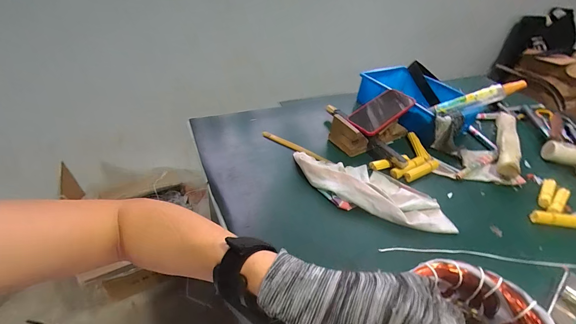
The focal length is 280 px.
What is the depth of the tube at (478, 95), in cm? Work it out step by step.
Opposite edges: (434, 113), (526, 82)
Physical size ≈ 25.4 cm
Size in pixels = √((526 - 434)² + (113 - 82)²) = 97 px
Depth = focal length × physical size / size in pixels = 280 × 25.4 / 97 = 73.3 cm
